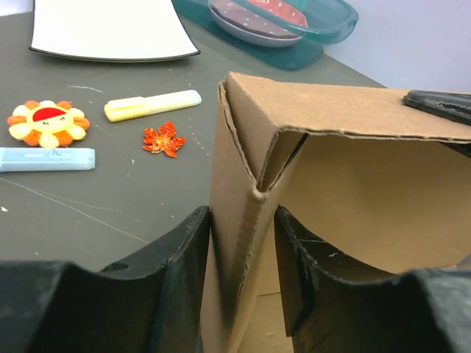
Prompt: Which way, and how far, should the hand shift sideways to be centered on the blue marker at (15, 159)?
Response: Left by 198 millimeters.

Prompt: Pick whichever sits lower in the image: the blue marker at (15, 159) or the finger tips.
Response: The finger tips.

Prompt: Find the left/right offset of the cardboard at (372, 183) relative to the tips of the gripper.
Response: Right by 77 millimeters.

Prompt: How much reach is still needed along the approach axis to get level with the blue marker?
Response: 88 millimeters.

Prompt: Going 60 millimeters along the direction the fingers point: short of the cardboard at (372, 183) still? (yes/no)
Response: No.

